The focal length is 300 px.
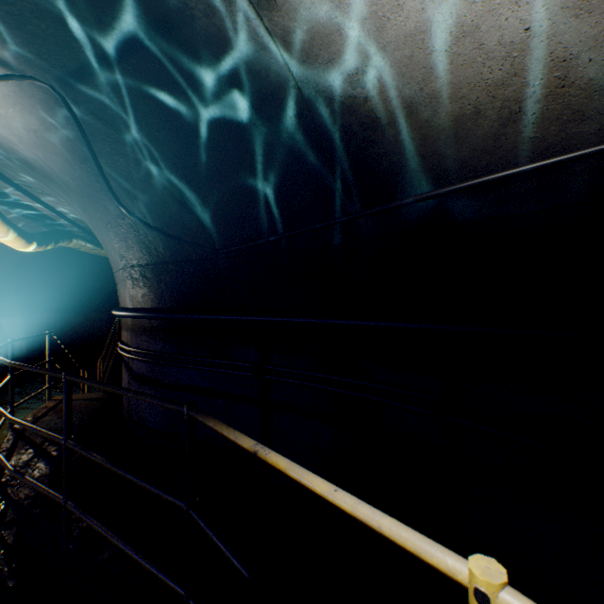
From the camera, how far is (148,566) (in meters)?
1.73

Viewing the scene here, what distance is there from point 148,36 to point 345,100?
1464 millimetres

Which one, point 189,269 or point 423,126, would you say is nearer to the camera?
point 423,126

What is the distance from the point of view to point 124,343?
170 inches

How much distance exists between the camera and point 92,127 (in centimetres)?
289

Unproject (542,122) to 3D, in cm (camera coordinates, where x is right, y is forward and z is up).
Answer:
(113, 142, 85)

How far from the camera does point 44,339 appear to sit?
36.9ft

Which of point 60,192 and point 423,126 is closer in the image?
point 423,126

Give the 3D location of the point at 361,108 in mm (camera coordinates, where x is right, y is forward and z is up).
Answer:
(377, 1900, 1220)

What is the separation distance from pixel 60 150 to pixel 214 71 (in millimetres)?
2296

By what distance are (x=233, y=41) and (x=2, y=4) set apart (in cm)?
166

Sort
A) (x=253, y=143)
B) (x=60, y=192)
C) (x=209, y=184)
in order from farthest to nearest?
(x=60, y=192) → (x=209, y=184) → (x=253, y=143)

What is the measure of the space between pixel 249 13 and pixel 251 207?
130cm

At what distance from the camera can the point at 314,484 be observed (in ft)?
2.97

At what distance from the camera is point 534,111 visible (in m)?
1.43

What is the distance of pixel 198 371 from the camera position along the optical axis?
3.46 meters

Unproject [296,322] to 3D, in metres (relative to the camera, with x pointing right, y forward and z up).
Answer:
(-0.05, 2.68, -0.18)

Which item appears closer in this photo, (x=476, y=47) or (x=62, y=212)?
(x=476, y=47)

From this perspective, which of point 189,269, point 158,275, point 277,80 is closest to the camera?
point 277,80

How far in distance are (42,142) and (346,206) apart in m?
3.45

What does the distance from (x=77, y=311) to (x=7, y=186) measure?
892 centimetres

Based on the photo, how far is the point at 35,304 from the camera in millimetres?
10820

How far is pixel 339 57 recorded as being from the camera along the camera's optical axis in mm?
1787
